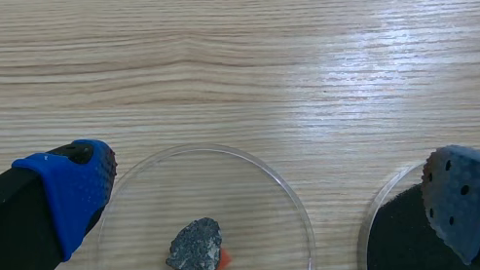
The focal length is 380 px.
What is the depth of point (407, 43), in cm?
17.4
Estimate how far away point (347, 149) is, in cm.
16.7
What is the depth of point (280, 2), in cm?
17.8
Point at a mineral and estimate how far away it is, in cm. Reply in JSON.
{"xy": [195, 256], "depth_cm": 15.0}
